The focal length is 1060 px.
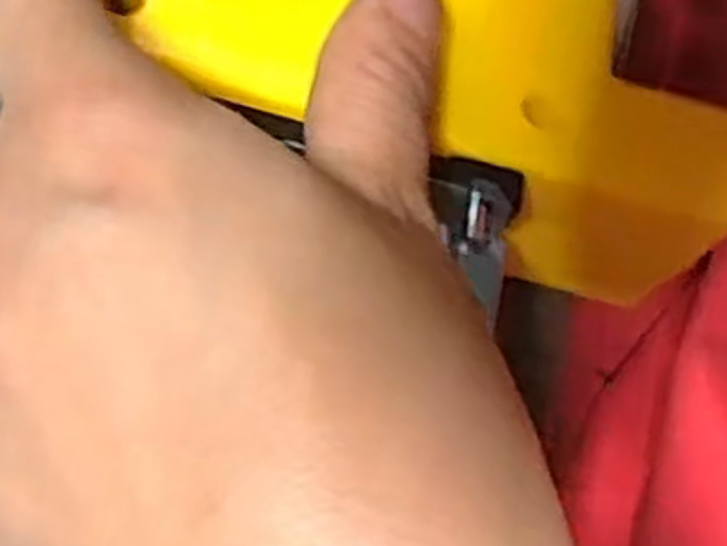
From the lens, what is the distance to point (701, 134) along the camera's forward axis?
197 mm

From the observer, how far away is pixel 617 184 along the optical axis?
18.9cm

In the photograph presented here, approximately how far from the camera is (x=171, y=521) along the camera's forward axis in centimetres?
11.3

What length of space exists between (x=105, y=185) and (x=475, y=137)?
0.256ft

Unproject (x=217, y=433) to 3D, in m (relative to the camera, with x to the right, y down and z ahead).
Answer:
(-0.016, 0.017, 0.113)

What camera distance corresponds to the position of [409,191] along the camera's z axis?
0.508 feet

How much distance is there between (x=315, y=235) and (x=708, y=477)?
22.8 cm

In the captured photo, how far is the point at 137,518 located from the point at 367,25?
90mm

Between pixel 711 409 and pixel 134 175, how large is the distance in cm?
23.6

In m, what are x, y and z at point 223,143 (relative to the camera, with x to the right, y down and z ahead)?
(-0.018, -0.016, 0.131)

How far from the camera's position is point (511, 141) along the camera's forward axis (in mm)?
187

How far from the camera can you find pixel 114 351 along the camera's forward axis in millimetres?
120

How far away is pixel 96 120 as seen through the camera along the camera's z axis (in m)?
0.131

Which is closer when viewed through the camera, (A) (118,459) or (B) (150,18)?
(A) (118,459)

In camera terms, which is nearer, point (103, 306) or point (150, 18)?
point (103, 306)

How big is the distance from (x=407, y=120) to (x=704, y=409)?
7.63 inches

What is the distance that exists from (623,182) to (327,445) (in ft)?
0.327

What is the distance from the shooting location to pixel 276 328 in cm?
11.6

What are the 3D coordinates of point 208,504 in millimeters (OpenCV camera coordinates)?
(-16, 24, 110)

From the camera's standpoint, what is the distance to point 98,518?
0.118 metres
